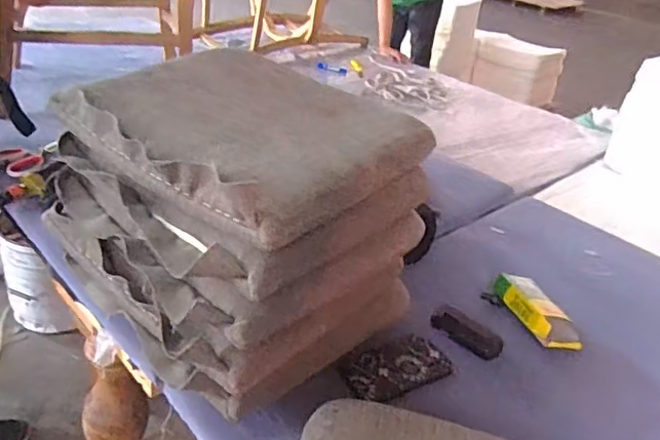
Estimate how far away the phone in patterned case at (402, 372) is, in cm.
81.0
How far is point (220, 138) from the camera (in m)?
0.76
